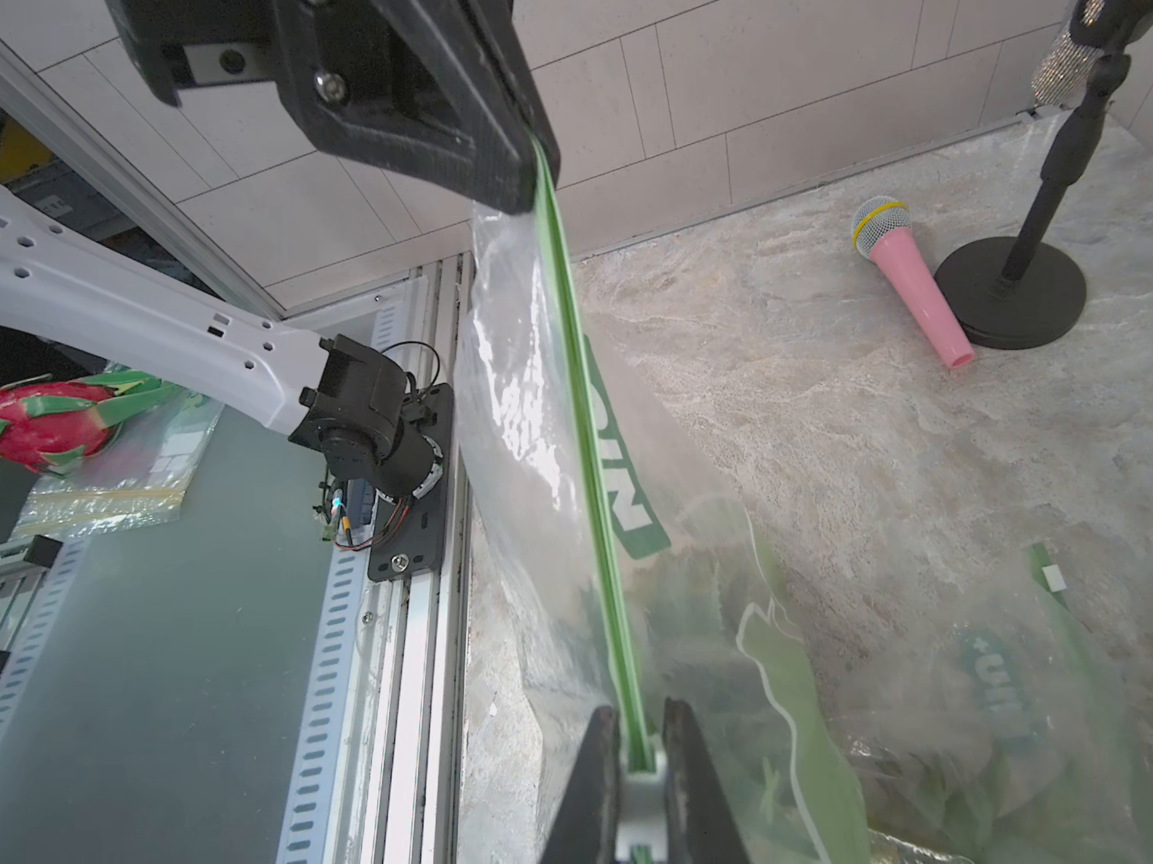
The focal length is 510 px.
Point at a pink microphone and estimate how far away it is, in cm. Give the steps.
Pixel: (884, 244)
Edge pixels: (868, 200), (946, 365)
Size in pixels = sqrt((946 - 868)^2 + (365 - 200)^2) = 183 px
Physical size ≈ 16.8 cm
Distance = focal length * physical size / size in pixels = 510 * 16.8 / 183 = 46.8 cm
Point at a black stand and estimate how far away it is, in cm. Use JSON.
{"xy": [1011, 285], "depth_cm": 44.5}
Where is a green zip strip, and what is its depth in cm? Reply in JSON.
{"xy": [549, 225], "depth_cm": 11.9}
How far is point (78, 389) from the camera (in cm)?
63.2
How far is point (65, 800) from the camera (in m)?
0.451
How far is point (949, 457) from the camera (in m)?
0.404
